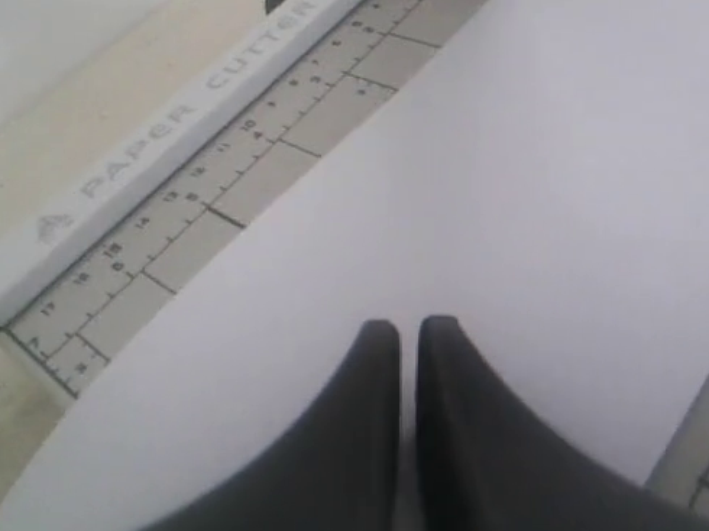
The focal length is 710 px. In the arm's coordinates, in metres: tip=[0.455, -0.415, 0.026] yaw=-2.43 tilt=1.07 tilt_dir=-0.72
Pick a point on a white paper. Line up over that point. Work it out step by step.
White paper: at (595, 174)
Going straight down, the gripper lands at: (437, 433)
Gap right in the picture ≈ 0.037 m
Gap up in the picture ≈ 0.059 m
Picture right, in the arm's axes = (cos(yaw), sin(yaw)) = (cos(-2.43), sin(-2.43)) = (-0.757, -0.653)
Picture up, in the arm's axes = (-sin(yaw), cos(yaw)) = (0.653, -0.757)
Move = gap right · picture right + gap up · picture up = 0.037 · (-0.757, -0.653) + 0.059 · (0.653, -0.757) = (0.011, -0.069) m
New position = tip + move = (0.455, -0.415) + (0.011, -0.069) = (0.466, -0.484) m
Distance to move = √(0.011² + (-0.069)²) = 0.070 m
Already lined up (within 0.02 m)? 0.070 ≥ 0.02, so no
